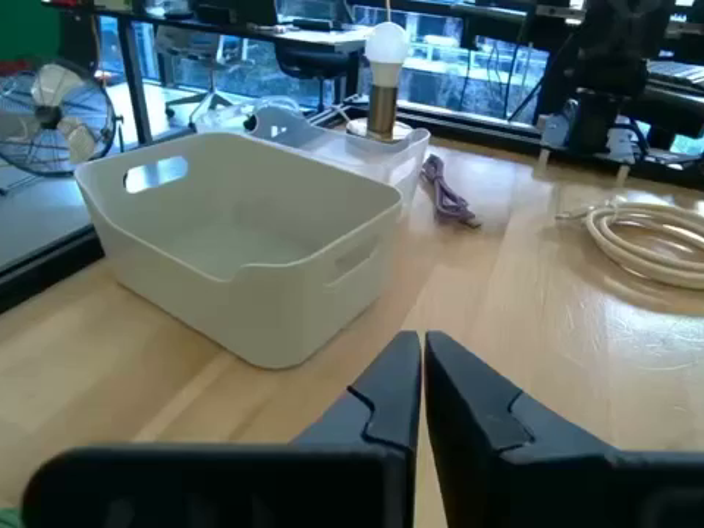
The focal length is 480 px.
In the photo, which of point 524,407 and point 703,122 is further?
point 703,122

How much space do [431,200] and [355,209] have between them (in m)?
0.191

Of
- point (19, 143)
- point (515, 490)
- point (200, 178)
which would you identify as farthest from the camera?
point (19, 143)

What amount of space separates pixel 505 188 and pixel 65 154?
2.482 m

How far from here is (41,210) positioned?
2.205m

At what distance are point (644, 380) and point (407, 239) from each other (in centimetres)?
22.6

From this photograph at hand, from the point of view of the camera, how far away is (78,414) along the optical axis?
25.8 centimetres

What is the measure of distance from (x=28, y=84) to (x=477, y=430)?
112.04 inches

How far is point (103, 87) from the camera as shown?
8.064ft

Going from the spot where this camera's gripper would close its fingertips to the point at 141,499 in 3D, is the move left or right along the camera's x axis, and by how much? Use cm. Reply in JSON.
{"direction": "left", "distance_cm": 3.1}

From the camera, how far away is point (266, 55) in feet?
11.617

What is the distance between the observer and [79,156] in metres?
2.403

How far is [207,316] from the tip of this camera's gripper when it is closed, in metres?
0.214

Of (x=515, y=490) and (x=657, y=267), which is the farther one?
(x=657, y=267)

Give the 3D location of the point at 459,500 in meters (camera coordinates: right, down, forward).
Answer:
(0.017, 0.038, 0.074)

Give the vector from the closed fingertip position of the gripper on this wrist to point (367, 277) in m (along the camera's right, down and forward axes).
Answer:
(-0.004, -0.011, 0.215)

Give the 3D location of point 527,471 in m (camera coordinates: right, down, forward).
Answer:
(0.019, 0.022, 0.049)

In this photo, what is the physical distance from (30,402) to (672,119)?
3.295ft

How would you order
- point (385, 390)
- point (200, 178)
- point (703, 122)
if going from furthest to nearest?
point (703, 122) → point (200, 178) → point (385, 390)

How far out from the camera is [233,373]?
0.290m

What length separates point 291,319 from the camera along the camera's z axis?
0.875 ft

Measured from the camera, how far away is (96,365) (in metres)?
0.288

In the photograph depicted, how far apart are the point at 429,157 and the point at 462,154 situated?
0.287ft

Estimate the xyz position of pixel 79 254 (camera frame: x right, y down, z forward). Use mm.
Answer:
(-209, -7, 373)

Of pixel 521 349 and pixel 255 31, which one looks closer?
pixel 521 349

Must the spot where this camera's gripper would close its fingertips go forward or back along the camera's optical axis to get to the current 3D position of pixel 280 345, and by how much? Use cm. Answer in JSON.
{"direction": "forward", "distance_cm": 17.0}

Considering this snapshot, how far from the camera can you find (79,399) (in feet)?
0.874
